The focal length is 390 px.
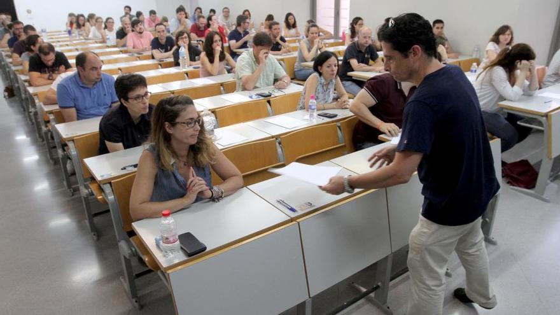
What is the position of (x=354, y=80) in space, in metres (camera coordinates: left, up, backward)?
(-1.03, 1.07, -5.38)

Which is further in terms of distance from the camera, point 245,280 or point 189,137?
point 189,137

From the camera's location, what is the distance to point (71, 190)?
11.9ft

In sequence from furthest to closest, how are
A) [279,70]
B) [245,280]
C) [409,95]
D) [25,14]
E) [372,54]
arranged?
[25,14] → [372,54] → [279,70] → [409,95] → [245,280]

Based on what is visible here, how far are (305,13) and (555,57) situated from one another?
6.56 metres

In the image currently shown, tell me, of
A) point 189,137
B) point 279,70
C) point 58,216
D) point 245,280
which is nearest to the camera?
point 245,280

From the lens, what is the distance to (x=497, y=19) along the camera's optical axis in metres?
5.83

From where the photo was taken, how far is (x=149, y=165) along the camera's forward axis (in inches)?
73.8

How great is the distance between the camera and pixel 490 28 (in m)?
5.97

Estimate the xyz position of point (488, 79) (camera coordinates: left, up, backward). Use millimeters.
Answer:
(-1933, 726, -3592)

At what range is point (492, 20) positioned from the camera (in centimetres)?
590

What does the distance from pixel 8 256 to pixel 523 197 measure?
13.7 ft

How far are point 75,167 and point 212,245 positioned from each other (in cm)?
178

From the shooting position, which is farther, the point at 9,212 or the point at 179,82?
the point at 179,82

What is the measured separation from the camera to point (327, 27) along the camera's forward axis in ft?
32.6

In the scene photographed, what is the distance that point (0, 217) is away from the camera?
3322 mm

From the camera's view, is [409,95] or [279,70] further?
[279,70]

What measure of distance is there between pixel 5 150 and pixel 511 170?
5824 mm

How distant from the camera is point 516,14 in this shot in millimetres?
5574

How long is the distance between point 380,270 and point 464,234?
0.56 metres

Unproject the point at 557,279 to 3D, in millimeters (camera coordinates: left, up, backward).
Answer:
(-1740, -763, -2432)

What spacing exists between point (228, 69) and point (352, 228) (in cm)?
508

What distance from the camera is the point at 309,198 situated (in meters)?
1.89
